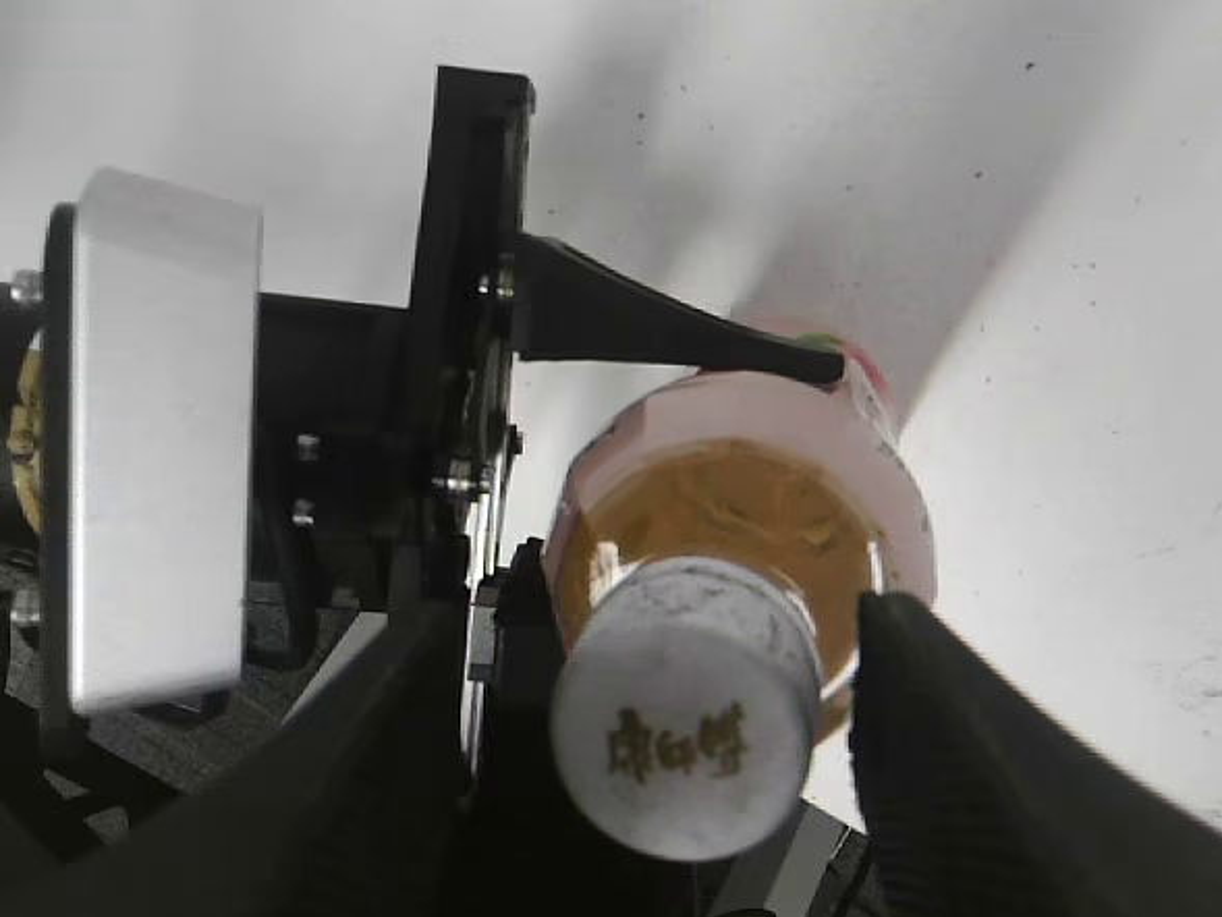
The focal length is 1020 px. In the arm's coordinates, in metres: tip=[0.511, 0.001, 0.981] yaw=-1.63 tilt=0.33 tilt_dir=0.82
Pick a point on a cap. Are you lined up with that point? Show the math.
Cap: pixel (685, 716)
Going straight down, the gripper lands at: (659, 673)
Error right in the image ≈ 0.007 m
Error up in the image ≈ 0.001 m
Image right, in the arm's axes = (cos(yaw), sin(yaw)) = (cos(-1.63), sin(-1.63)) = (-0.059, -0.998)
Image up, in the arm's axes = (-sin(yaw), cos(yaw)) = (0.998, -0.059)
Move = error right * image right + error up * image up = 0.007 * (-0.059, -0.998) + 0.001 * (0.998, -0.059) = (0.001, -0.007) m
New position = tip + move = (0.511, 0.001) + (0.001, -0.007) = (0.512, -0.006) m
Length of the move = sqrt(0.001^2 + (-0.007)^2) = 0.007 m
Lined up (within 0.02 m)? 0.007 < 0.02, so yes
